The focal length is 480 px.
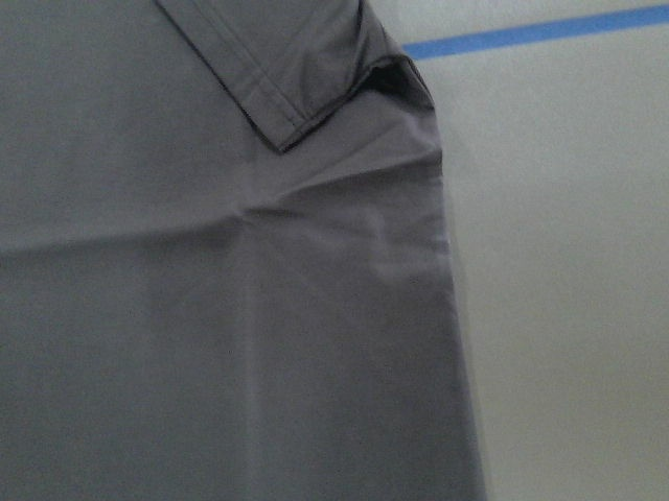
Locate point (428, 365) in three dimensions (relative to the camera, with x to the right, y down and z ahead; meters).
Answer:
(0.046, 0.059, 0.242)

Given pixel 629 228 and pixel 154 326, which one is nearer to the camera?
pixel 629 228

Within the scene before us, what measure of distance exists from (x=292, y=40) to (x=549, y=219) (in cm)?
16.6

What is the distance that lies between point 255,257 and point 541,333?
14.9 centimetres

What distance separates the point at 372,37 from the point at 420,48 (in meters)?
0.028

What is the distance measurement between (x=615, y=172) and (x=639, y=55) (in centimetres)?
6.1

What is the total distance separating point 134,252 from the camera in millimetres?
271

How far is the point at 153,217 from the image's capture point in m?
0.271

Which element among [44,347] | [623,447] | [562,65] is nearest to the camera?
[623,447]

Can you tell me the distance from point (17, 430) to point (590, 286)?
1.040 ft

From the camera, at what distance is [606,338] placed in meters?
0.230

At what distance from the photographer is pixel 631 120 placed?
9.37 inches

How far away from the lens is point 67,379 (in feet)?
0.886

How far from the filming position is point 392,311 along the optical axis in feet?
0.806

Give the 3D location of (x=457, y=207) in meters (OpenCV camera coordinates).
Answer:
(0.062, -0.021, 0.247)

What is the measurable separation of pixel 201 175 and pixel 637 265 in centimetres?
22.8

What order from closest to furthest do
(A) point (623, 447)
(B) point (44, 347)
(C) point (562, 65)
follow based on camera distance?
(A) point (623, 447) < (C) point (562, 65) < (B) point (44, 347)

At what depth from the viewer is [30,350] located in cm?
27.5

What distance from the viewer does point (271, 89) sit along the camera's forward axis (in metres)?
0.264

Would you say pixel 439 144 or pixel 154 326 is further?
pixel 154 326

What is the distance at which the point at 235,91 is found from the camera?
0.269 metres

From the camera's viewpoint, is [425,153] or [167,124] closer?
[425,153]

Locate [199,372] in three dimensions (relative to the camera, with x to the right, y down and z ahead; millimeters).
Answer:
(-73, 66, 259)
